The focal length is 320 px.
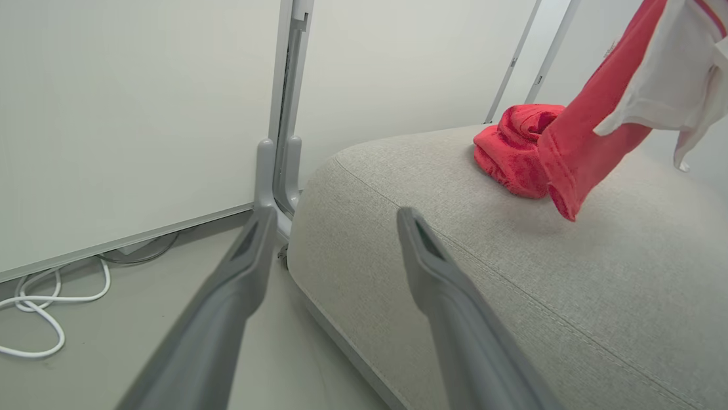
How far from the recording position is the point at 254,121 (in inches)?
25.55

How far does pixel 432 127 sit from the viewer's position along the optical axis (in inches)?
46.37

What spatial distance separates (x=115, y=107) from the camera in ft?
1.505

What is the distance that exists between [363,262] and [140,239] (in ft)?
1.571

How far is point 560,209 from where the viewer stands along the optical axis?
0.340 metres

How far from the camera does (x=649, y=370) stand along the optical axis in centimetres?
25.3

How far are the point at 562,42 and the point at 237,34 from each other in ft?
4.142

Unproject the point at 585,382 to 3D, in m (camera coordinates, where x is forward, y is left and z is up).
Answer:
(0.265, -0.179, -0.143)

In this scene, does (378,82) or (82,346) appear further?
(378,82)

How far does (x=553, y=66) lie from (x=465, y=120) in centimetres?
40.3

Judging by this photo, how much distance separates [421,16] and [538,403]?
944mm

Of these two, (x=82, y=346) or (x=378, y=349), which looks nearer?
(x=378, y=349)

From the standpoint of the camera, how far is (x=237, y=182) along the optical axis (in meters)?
0.698

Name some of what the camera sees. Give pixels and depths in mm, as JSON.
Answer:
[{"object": "cushion", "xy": [593, 291], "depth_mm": 297}, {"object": "grey partition post", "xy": [279, 163], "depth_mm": 760}]

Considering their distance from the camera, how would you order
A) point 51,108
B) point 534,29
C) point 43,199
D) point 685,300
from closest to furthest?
1. point 685,300
2. point 51,108
3. point 43,199
4. point 534,29

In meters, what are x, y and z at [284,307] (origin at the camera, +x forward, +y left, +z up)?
(0.634, 0.158, -0.202)

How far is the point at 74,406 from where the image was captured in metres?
0.410

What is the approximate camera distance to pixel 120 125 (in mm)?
477
